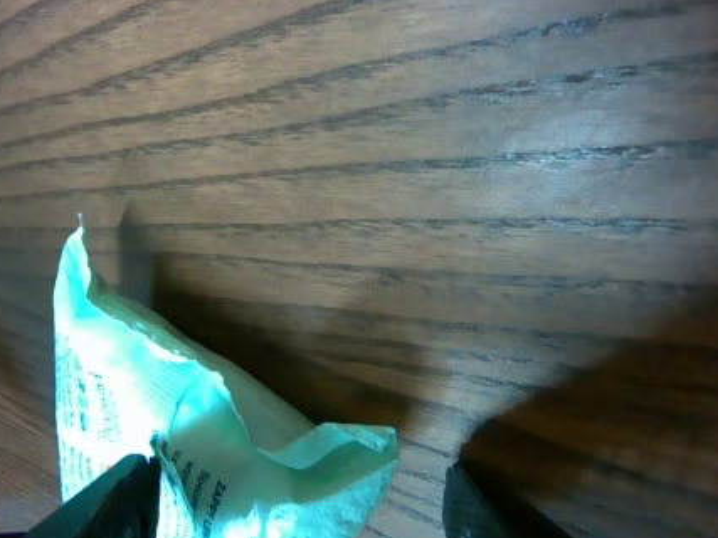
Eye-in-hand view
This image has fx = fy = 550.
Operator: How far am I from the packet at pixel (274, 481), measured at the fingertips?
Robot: Around 1.0 cm, I'd say.
